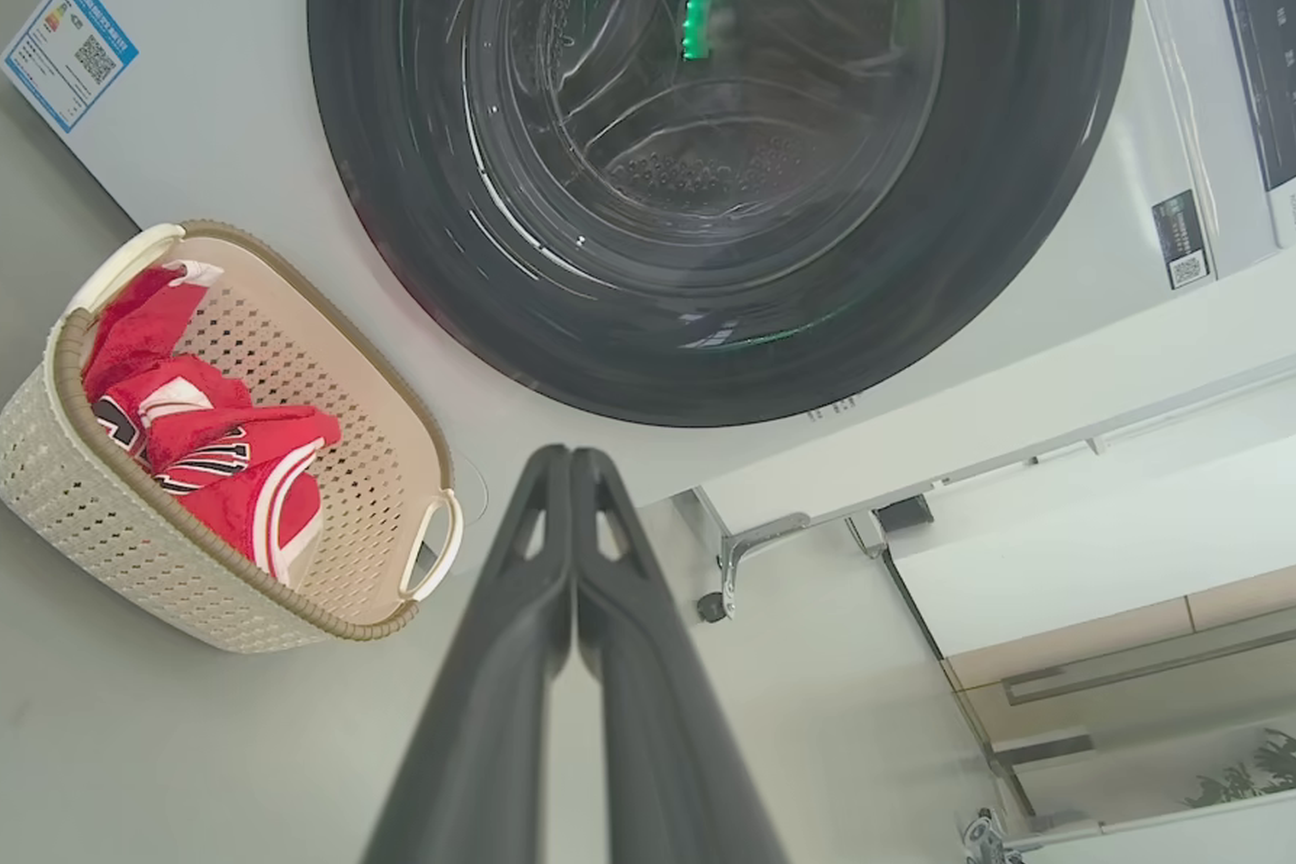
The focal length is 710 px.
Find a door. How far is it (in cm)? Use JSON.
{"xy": [718, 110], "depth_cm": 51.4}
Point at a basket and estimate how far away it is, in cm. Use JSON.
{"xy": [108, 515], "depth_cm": 39.7}
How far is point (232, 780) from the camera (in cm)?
46.9
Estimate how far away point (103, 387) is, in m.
0.445
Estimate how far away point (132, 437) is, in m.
0.444
